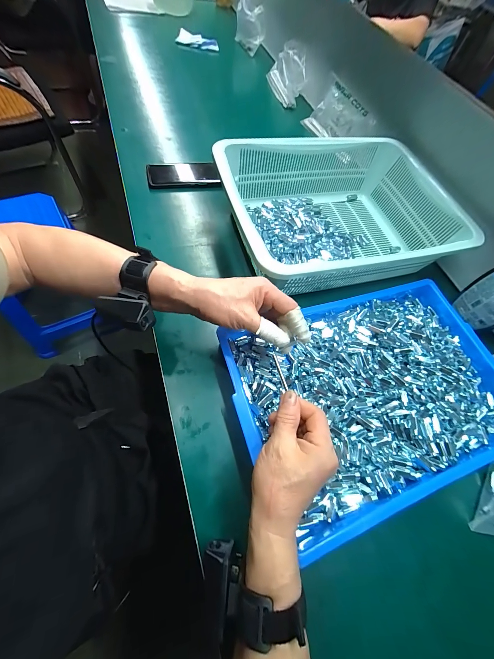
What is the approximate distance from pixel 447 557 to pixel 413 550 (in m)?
0.046

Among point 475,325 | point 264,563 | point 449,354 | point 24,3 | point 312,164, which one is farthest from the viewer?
point 24,3

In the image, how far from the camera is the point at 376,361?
0.393 metres

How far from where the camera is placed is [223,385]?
0.388 metres

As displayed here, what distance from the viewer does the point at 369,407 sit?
1.232 feet

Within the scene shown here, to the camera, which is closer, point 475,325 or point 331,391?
point 331,391

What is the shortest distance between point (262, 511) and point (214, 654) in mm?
347

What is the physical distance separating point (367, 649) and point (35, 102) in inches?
67.73

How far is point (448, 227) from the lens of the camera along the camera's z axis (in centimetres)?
50.3

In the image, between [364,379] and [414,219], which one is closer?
[364,379]

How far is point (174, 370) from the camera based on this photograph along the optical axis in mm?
388

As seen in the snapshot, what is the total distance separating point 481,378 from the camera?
43.2cm

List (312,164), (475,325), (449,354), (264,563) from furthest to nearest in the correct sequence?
(312,164) → (475,325) → (449,354) → (264,563)

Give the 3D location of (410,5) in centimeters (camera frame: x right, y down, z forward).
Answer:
(76.2, -150.8, 121.2)

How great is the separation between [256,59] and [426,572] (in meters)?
1.522

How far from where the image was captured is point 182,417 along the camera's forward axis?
359 mm

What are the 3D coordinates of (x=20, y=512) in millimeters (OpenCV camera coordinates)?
(-203, 164, 234)

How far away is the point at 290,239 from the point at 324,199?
219 mm

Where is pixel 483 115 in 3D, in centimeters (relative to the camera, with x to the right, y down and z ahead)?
(45.9, -41.7, 50.5)

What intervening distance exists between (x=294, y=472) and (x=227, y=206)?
519mm

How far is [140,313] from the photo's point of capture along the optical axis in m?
0.289

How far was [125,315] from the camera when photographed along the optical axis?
0.946ft

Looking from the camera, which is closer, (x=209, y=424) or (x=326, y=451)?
(x=326, y=451)
